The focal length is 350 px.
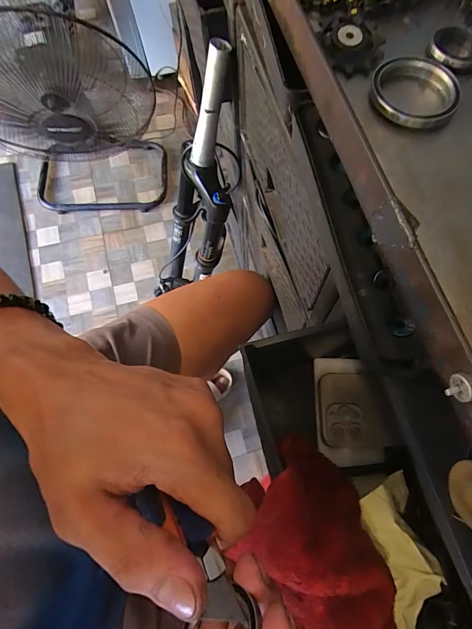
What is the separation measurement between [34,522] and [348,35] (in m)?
0.400

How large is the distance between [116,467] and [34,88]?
107.6 centimetres

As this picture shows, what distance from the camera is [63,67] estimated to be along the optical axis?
885 mm

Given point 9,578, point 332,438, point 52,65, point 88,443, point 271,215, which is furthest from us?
point 52,65

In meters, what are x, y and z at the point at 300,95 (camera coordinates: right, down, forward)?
(0.059, -0.189, 0.308)

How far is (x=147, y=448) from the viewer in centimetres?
15.6

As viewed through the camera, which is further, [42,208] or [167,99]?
[167,99]

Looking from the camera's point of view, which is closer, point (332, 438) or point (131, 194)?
point (332, 438)

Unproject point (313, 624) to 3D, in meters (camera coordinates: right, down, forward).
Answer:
(0.053, 0.209, 0.218)

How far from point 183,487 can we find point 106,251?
1181mm

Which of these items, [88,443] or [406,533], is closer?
[88,443]

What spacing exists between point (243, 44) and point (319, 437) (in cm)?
46.7

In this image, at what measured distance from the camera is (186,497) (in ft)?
0.515

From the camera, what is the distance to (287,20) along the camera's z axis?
0.224 metres

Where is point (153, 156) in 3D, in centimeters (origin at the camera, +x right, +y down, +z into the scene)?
(-29.6, -58.4, 137.8)

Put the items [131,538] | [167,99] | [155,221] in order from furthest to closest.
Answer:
[167,99] → [155,221] → [131,538]

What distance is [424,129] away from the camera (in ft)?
0.627

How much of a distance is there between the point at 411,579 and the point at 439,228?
0.290m

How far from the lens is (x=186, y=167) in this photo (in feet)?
2.082

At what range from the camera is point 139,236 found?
1.243 meters

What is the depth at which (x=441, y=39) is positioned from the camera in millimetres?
214

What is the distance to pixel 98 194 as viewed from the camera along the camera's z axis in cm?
132.1

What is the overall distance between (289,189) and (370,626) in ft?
1.300
